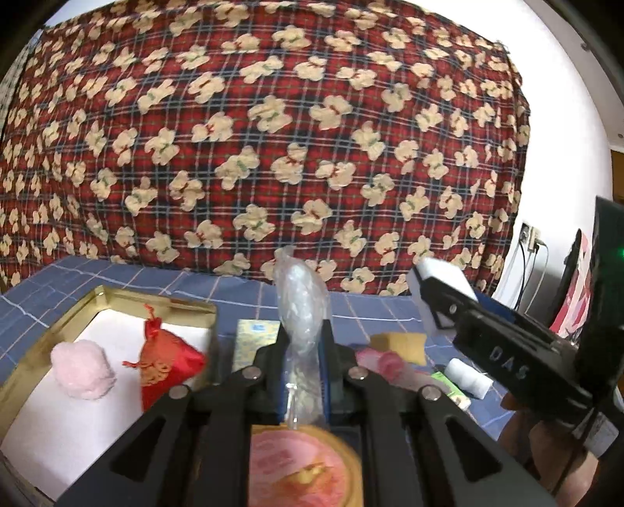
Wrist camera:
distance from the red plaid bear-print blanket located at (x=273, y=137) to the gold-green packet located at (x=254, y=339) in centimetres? distance from the red plaid bear-print blanket located at (x=273, y=137) to the gold-green packet located at (x=254, y=339) is roughly 33.6 centimetres
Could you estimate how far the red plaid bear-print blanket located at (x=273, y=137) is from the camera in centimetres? From the lens, the red plaid bear-print blanket located at (x=273, y=137) is about 37.5 centimetres away.
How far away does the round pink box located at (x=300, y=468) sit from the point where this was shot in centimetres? From where the picture was taken, the round pink box located at (x=300, y=468) is about 11.1 centimetres away.
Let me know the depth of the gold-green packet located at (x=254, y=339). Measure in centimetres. The distance from the camera to the gold-green packet located at (x=254, y=339) is 23.2 centimetres.
